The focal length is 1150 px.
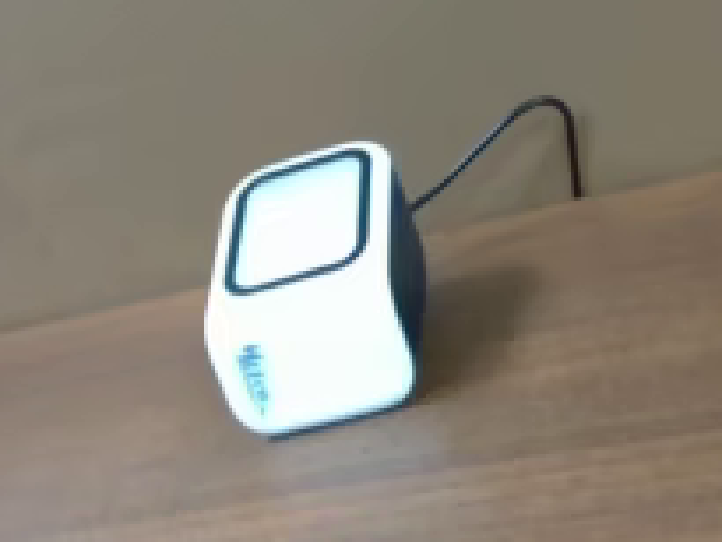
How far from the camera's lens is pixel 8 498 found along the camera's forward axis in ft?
1.901

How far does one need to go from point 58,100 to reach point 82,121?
0.018 m

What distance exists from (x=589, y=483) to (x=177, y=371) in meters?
0.286

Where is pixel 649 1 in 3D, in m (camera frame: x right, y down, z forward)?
(0.147, -0.137, 0.563)

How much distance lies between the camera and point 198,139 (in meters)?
0.679

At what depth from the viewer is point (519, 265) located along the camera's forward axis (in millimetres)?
583

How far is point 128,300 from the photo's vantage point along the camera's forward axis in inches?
29.65

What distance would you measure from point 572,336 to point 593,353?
0.023 metres

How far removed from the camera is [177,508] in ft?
1.660

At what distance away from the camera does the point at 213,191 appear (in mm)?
696

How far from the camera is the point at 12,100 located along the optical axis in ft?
2.303

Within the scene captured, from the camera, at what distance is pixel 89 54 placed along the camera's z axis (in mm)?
670

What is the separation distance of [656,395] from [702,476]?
0.056 metres

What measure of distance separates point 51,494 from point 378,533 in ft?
0.665

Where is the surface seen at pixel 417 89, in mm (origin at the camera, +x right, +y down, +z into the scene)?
(32, -99, 624)

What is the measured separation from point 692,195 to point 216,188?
28.1 centimetres

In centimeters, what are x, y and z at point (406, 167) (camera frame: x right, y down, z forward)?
(2.8, -5.9, 65.0)

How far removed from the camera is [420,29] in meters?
0.606
